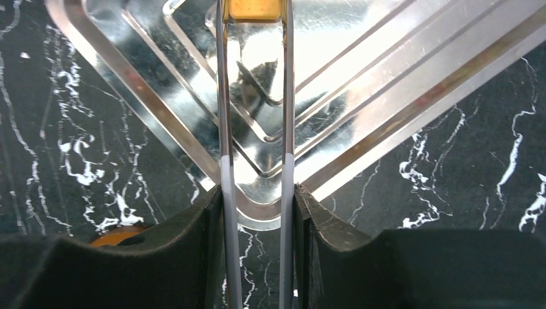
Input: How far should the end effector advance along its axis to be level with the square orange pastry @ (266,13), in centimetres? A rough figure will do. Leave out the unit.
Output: 7
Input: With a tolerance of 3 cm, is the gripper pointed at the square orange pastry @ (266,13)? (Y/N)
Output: N
